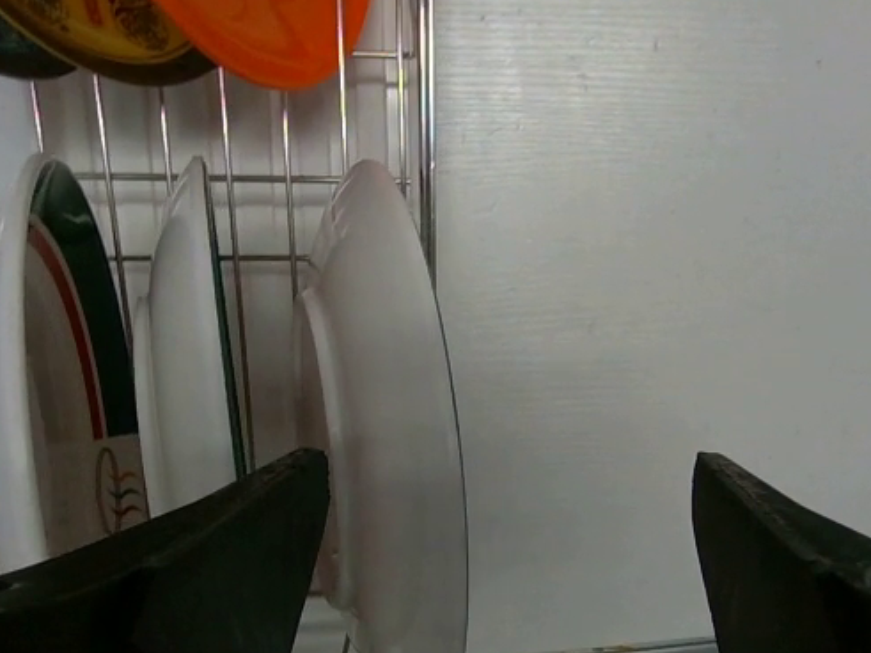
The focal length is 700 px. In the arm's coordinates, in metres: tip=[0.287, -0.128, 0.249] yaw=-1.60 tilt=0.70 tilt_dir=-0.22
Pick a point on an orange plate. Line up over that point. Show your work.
Orange plate: at (258, 13)
Spot straight below the gripper: (456, 334)
Offset right in the image ≈ -0.075 m
Offset up in the image ≈ 0.131 m
Image right, in the arm's axes = (cos(yaw), sin(yaw)) = (cos(-1.60), sin(-1.60)) = (-0.029, -1.000)
Image up, in the arm's axes = (-sin(yaw), cos(yaw)) = (1.000, -0.029)
Move = offset right * image right + offset up * image up = -0.075 * (-0.029, -1.000) + 0.131 * (1.000, -0.029) = (0.133, 0.071) m
Goal = tip + move = (0.287, -0.128) + (0.133, 0.071) = (0.420, -0.057) m
Distance to move = sqrt(0.133^2 + 0.071^2) = 0.151 m
Lined up before moving (within 0.02 m)? 0.151 >= 0.02, so no
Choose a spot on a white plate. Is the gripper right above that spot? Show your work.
White plate: at (31, 474)
Spot straight below the gripper: (456, 334)
Offset right in the image ≈ -0.106 m
Offset up in the image ≈ -0.004 m
Image right, in the arm's axes = (cos(yaw), sin(yaw)) = (cos(-1.60), sin(-1.60)) = (-0.029, -1.000)
Image up, in the arm's axes = (-sin(yaw), cos(yaw)) = (1.000, -0.029)
Move = offset right * image right + offset up * image up = -0.106 * (-0.029, -1.000) + (-0.004) * (1.000, -0.029) = (-0.001, 0.106) m
Goal = tip + move = (0.287, -0.128) + (-0.001, 0.106) = (0.286, -0.022) m
Distance to move = sqrt((-0.001)^2 + 0.106^2) = 0.106 m
Lined up (within 0.02 m)? 0.106 >= 0.02, so no
